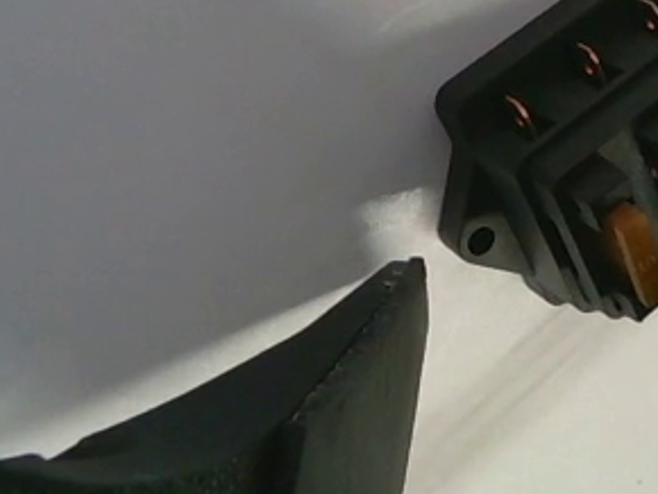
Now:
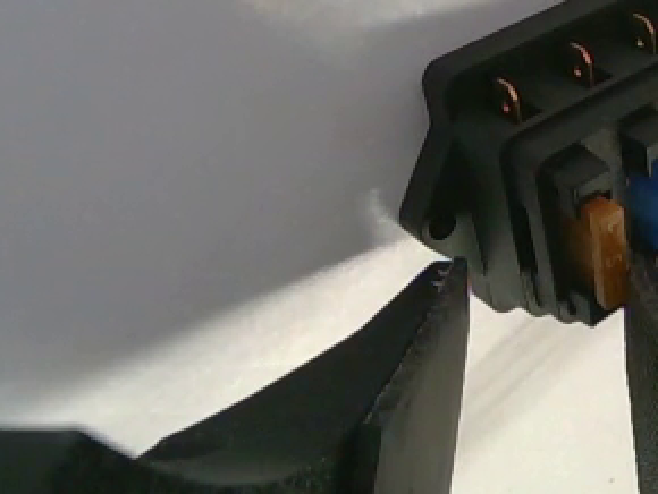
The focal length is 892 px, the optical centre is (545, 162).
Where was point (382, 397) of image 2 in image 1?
on the gripper
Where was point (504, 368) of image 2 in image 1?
[528, 368]
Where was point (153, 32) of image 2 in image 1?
[165, 37]
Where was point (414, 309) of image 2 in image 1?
on the gripper
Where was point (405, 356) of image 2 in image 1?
on the gripper
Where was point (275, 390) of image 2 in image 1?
on the gripper
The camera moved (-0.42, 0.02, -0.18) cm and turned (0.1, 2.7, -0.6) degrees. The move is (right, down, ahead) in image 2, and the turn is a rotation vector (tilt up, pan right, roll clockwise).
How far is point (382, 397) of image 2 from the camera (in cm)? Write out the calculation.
In image 1: it moves with the camera, so can't triangulate
Estimated depth ≈ 8.9 cm
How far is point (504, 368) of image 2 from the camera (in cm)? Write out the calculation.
In image 1: (528, 368)
Lens distortion: small
With the camera's turn undone = (528, 368) rotated by (-0.1, -2.7, 0.6) degrees = (484, 370)
Parallax in x = 484 − 504 = -20 px
Pixels from centre = 484 − 545 = -61 px
Depth = (focal length × move right − pixels from centre × move ahead) ÷ parallax = (892 × (-0.42) − (-61) × (-0.18)) ÷ (-20) = (-374.64 − 10.98) ÷ (-20) = -385.62 ÷ (-20) = 19.3 cm
